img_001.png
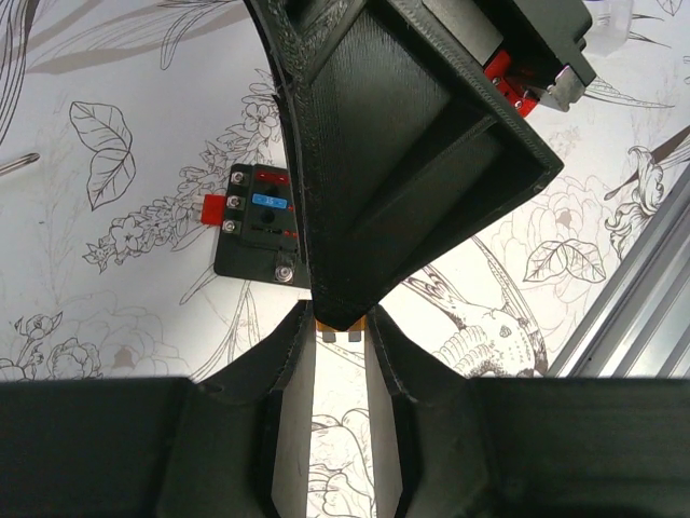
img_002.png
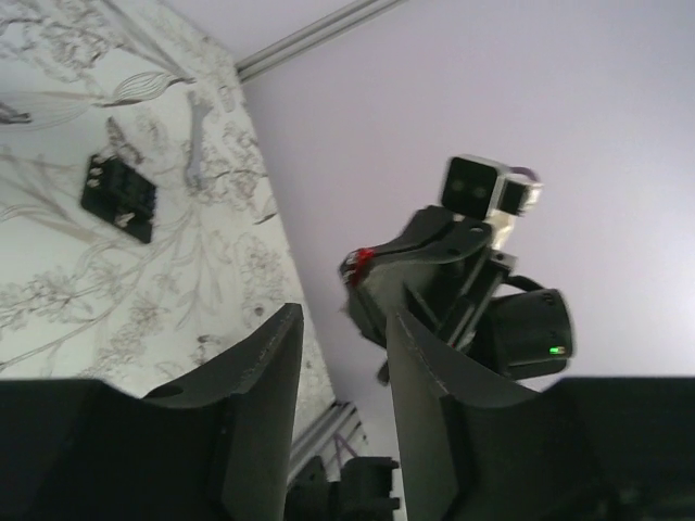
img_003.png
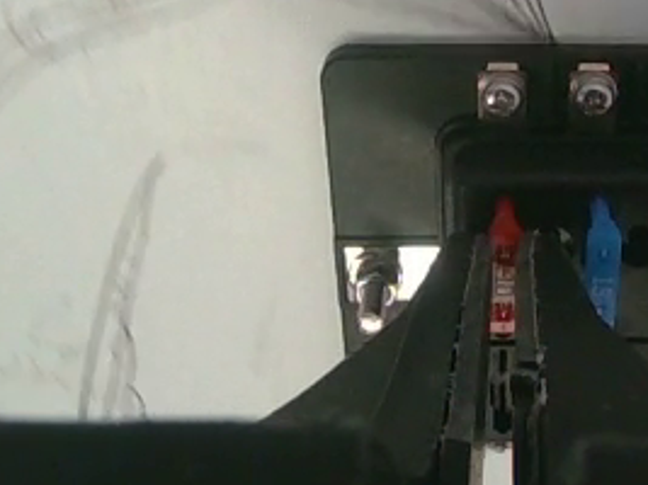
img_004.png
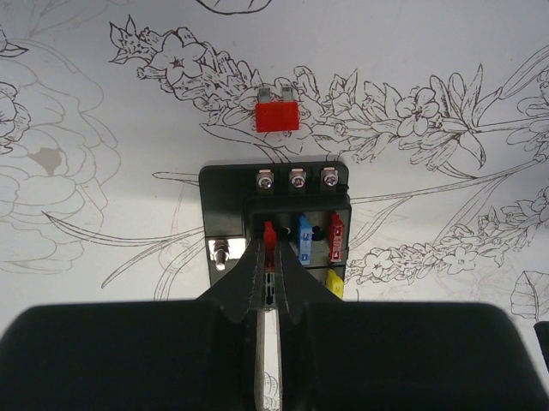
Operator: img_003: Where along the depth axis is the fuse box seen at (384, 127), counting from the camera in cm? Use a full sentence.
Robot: The depth of the fuse box seen at (384, 127) is 16.3 centimeters.
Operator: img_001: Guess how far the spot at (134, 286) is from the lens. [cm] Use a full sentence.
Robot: The spot at (134, 286) sits 25.2 centimeters from the camera.
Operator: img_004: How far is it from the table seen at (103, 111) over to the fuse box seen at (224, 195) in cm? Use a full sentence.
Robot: Going straight from the table seen at (103, 111) to the fuse box seen at (224, 195) covers 6.3 centimeters.
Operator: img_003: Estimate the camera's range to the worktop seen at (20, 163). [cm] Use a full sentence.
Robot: The photo places the worktop seen at (20, 163) at a depth of 18.4 centimeters.
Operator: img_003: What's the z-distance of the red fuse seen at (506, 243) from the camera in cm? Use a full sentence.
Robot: The depth of the red fuse seen at (506, 243) is 13.7 centimeters.
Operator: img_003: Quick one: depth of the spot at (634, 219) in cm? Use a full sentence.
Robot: Looking through the camera, the spot at (634, 219) is about 14.9 centimeters away.
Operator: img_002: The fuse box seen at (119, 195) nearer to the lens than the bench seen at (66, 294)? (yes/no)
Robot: No.
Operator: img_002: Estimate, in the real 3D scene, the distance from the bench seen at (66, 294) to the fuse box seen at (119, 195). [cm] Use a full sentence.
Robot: The straight-line distance between the bench seen at (66, 294) and the fuse box seen at (119, 195) is 11.5 centimeters.
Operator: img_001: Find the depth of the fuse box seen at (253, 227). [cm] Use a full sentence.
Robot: The camera depth at the fuse box seen at (253, 227) is 24.5 centimeters.
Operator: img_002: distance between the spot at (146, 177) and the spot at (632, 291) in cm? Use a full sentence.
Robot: The 3D distance between the spot at (146, 177) and the spot at (632, 291) comes to 77.7 centimeters.
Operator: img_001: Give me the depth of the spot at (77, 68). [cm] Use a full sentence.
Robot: The spot at (77, 68) appears at a camera distance of 25.3 centimeters.
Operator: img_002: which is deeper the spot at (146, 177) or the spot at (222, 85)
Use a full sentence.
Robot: Looking at the spot at (146, 177) and the spot at (222, 85), the one further back is the spot at (222, 85).
